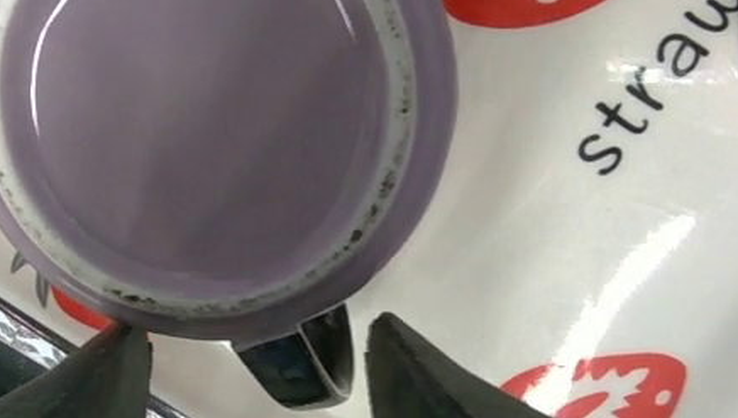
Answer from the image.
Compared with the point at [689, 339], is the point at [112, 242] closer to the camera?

yes

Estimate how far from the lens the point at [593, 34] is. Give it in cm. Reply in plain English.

19.4 cm.

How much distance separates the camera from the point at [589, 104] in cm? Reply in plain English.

About 19.7 cm from the camera.

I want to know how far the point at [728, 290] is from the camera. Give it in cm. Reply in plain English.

20.7 cm or so.

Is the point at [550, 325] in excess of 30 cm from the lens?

no

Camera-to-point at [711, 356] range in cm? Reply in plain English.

Roughly 21.1 cm.

